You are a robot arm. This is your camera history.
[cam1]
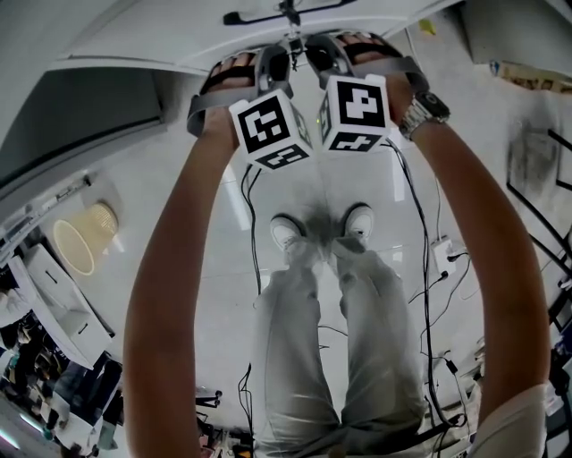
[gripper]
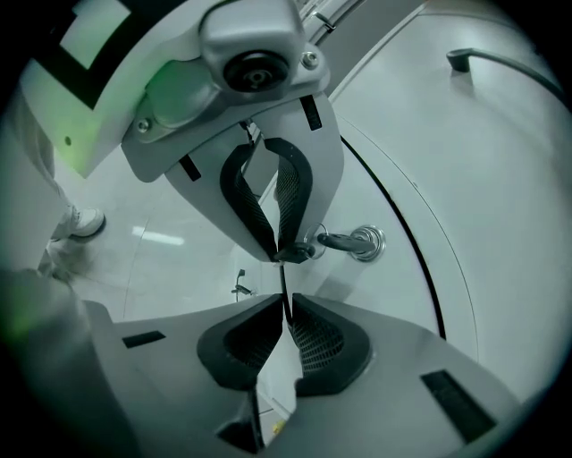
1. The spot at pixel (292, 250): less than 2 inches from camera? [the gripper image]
No
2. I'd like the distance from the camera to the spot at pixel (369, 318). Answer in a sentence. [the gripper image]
In camera coordinates, the spot at pixel (369, 318) has a depth of 1.9 inches.
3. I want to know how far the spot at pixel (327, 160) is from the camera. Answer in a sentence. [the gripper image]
The spot at pixel (327, 160) has a depth from the camera of 3.6 inches.
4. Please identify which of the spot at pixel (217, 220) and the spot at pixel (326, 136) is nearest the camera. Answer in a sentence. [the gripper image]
When the spot at pixel (217, 220) and the spot at pixel (326, 136) are compared by distance to the camera, the closer is the spot at pixel (326, 136).
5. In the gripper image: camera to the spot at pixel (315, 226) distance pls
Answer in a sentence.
The z-distance from the camera to the spot at pixel (315, 226) is 4.7 inches.
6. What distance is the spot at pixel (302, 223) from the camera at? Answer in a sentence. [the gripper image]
The camera sees the spot at pixel (302, 223) at a depth of 4.5 inches.
